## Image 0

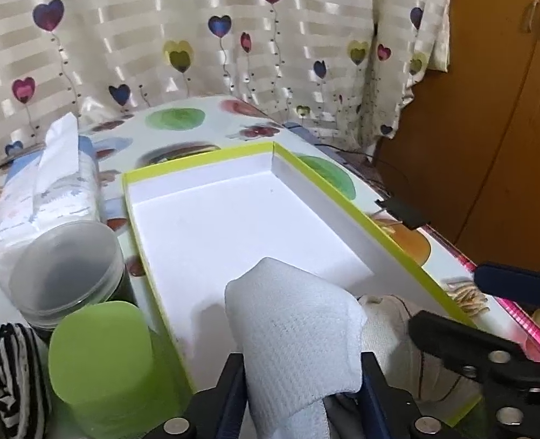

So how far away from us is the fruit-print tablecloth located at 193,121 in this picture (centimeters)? 44.5 cm
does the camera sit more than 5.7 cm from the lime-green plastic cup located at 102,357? yep
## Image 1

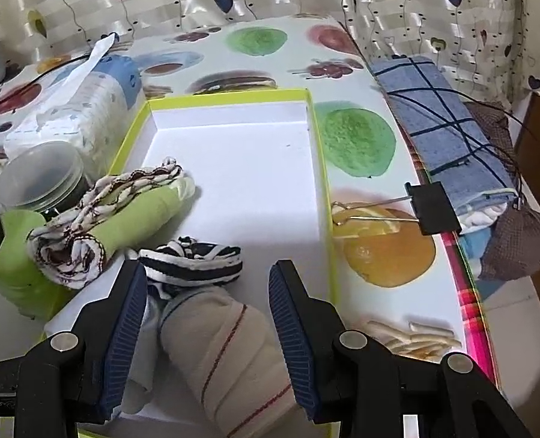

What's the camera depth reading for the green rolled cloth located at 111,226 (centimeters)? 16.7 cm
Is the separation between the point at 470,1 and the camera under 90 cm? yep
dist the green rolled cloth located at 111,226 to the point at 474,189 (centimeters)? 52.2 cm
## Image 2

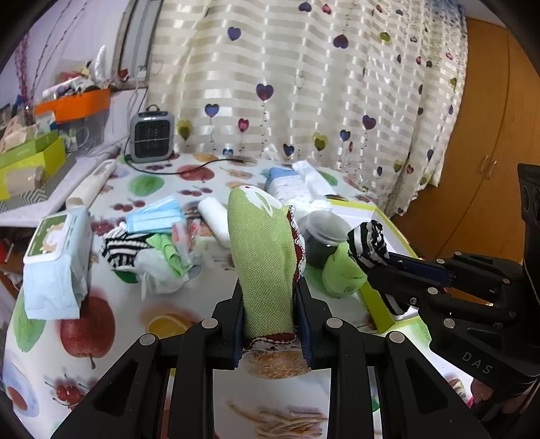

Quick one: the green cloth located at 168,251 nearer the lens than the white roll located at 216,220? yep
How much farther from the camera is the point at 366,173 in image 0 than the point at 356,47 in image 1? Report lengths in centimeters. 31.4 cm
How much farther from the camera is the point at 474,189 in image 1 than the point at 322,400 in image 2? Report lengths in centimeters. 36.0 cm
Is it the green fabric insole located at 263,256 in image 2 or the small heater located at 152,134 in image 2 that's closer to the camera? the green fabric insole
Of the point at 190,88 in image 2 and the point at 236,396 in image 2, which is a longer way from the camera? the point at 190,88 in image 2
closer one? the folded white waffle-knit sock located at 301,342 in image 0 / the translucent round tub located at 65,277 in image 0 the folded white waffle-knit sock
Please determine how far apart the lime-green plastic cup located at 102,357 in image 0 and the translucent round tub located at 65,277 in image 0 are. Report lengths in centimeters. 5.7 cm
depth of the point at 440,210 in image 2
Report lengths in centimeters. 79.9 cm
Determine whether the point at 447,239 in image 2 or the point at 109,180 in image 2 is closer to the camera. the point at 109,180 in image 2
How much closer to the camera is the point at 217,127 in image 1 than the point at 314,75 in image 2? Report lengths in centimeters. 23.0 cm
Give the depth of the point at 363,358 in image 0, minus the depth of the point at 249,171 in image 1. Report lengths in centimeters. -18.8 cm
